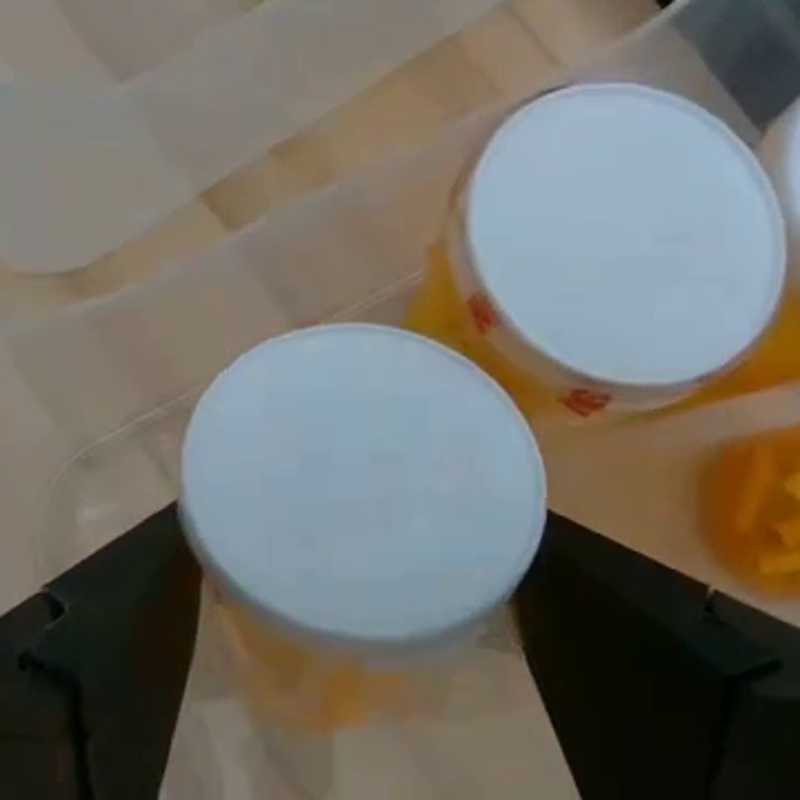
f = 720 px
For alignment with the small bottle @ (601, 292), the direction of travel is right.
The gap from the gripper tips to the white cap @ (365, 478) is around 0.028 meters.
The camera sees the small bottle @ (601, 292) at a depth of 0.094 meters.
